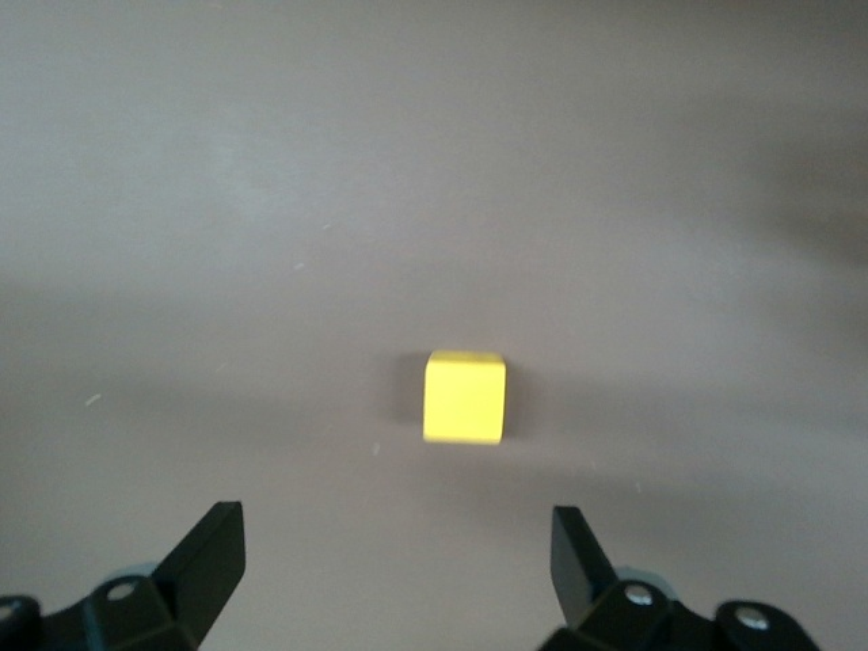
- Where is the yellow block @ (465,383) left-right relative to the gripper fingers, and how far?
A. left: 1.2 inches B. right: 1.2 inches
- B
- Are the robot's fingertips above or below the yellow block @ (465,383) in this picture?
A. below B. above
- A
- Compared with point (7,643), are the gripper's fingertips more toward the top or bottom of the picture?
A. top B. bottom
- A
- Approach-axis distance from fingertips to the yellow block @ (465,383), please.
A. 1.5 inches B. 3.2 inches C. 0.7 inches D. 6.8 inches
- D
